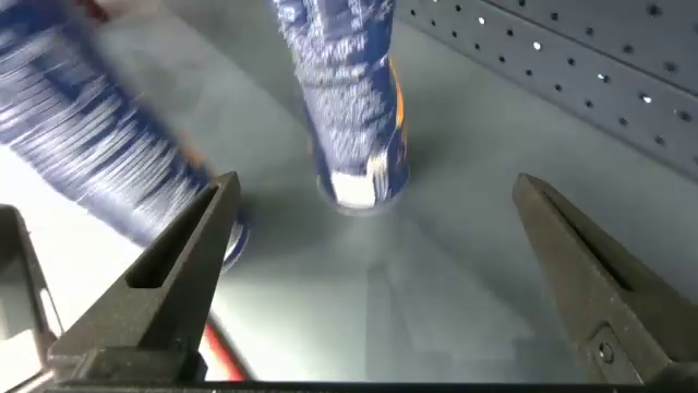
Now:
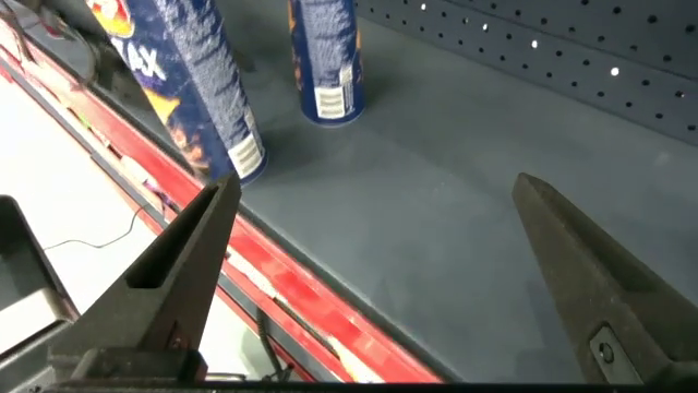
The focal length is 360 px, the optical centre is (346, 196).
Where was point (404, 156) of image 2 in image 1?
[453, 279]
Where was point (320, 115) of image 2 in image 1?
[339, 202]
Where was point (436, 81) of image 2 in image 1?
[514, 145]
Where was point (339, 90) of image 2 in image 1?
[367, 181]
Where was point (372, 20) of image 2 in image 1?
[430, 33]
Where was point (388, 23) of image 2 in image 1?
[453, 42]
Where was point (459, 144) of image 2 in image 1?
[540, 267]
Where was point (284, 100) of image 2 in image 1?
[297, 159]
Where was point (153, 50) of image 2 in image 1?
moved
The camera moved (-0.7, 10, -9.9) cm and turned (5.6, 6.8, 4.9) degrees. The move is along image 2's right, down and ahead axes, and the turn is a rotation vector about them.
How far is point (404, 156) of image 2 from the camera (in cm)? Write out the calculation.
Match in image 1: (453, 279)
Lens distortion: small
With the camera's turn undone = (453, 279) rotated by (-5.6, -6.8, -4.9) degrees = (418, 306)
Disparity in y = 306 − 156 = 150 px
Pixels from centre = 306 − 196 = 110 px
Depth = (focal length × move down − pixels from centre × move ahead) / disparity = (360 × 10 − 110 × (-9.9)) / 150 = (3600 − (-1089)) / 150 = 4689 / 150 = 31.3 cm
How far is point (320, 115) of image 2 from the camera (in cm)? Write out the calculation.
Match in image 1: (339, 202)
Lens distortion: small
With the camera's turn undone = (339, 202) rotated by (-5.6, -6.8, -4.9) degrees = (298, 240)
Disparity in y = 240 − 115 = 125 px
Pixels from centre = 240 − 196 = 44 px
Depth = (focal length × move down − pixels from centre × move ahead) / disparity = (360 × 10 − 44 × (-9.9)) / 125 = (3600 − (-435.6)) / 125 = 4035.6 / 125 = 32.3 cm
